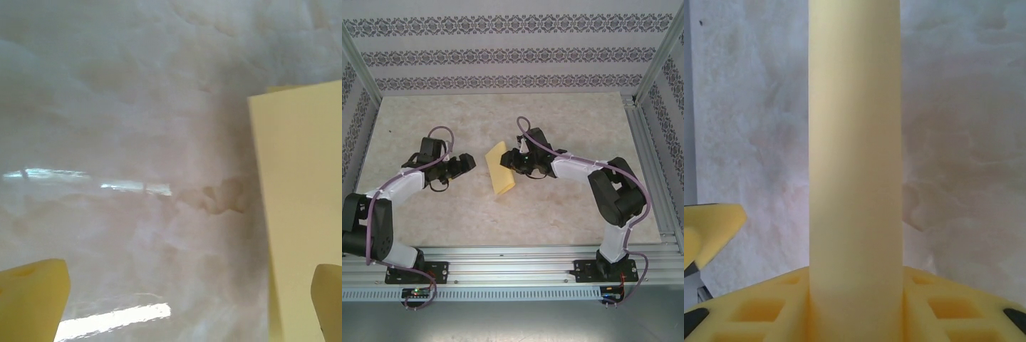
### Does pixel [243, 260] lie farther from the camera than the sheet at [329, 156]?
Yes.

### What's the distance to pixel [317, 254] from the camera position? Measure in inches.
6.2 inches.

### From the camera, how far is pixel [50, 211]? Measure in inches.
5.6 inches.

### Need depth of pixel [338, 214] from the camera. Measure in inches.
6.1 inches.

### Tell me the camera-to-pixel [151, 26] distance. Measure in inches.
6.5 inches.

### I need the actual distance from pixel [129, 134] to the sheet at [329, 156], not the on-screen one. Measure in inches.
4.5 inches.

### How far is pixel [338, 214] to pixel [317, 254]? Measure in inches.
1.1 inches.

